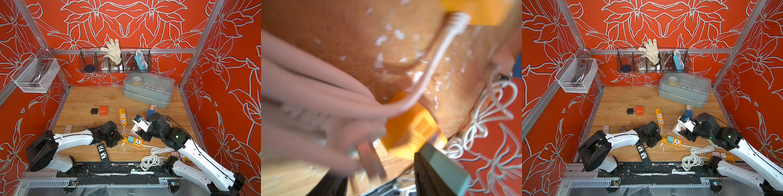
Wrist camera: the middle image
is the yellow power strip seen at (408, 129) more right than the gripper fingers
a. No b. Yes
b.
